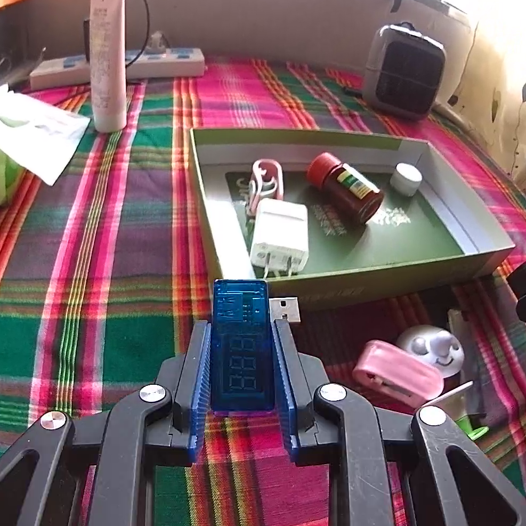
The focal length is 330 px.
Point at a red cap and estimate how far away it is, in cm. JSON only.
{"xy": [321, 169], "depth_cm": 23.5}
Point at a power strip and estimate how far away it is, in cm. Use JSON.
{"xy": [142, 66], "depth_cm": 38.7}
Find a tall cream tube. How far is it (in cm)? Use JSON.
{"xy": [108, 58], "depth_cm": 23.4}
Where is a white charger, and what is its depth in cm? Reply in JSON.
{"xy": [280, 234], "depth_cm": 18.8}
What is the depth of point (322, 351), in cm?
16.4
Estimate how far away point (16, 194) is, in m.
0.219
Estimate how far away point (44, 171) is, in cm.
20.6
